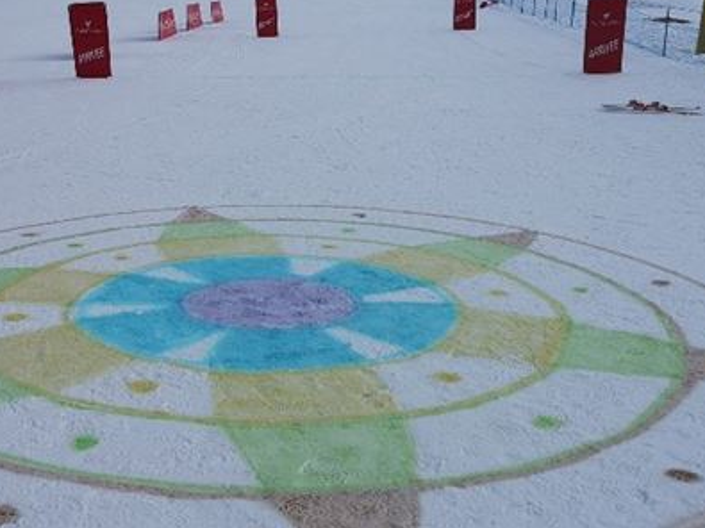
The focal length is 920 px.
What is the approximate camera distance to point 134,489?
4034 millimetres

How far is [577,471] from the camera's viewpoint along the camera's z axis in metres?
4.35

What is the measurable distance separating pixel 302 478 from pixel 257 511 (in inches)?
12.2

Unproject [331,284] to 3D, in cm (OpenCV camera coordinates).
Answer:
(-16, 15, 664)

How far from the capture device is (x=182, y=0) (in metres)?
35.5

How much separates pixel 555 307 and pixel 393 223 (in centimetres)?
231

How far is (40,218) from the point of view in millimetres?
8405

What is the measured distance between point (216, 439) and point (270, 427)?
0.28 m

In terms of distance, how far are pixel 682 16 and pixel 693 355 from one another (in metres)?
28.0

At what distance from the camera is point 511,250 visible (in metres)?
7.66

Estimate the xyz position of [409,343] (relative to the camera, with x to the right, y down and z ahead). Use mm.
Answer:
(342, 481, 5649)

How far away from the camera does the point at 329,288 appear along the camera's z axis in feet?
21.5

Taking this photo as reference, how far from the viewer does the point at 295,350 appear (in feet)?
17.9

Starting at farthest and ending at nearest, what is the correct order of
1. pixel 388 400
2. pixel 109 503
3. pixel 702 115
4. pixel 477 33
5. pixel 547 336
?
pixel 477 33, pixel 702 115, pixel 547 336, pixel 388 400, pixel 109 503

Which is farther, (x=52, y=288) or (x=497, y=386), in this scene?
(x=52, y=288)

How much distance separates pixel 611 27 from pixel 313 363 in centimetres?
1561

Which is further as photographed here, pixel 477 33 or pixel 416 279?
pixel 477 33

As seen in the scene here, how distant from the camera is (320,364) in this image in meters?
5.29

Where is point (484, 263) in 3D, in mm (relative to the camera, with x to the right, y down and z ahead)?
(1022, -8, 7298)

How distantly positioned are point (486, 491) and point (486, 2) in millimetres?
31557

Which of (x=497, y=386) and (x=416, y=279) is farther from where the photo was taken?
(x=416, y=279)

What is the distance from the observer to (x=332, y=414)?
15.5ft

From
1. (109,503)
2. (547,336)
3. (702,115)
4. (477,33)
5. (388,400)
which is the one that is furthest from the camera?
(477,33)
